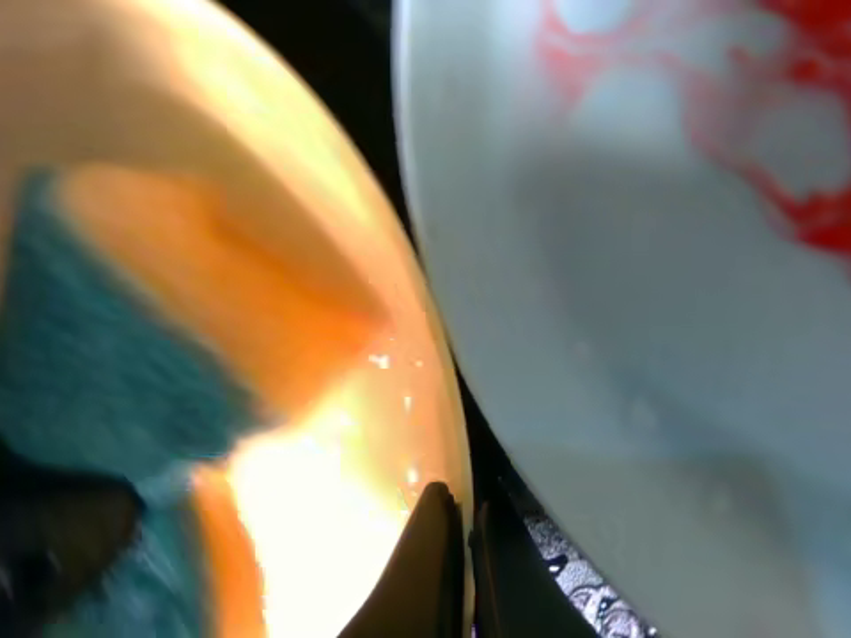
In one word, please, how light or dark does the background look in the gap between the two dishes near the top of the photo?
Dark
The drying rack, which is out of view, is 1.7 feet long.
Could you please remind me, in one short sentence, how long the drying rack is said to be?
The drying rack is 1.7 feet long.
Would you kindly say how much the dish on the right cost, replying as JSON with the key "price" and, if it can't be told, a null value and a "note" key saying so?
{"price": null, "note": "The price can't be told from the photo."}
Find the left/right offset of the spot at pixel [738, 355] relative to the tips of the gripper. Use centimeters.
right by 4.1
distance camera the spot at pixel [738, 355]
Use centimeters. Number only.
8.1
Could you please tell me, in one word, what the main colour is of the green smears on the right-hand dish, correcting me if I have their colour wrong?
Red
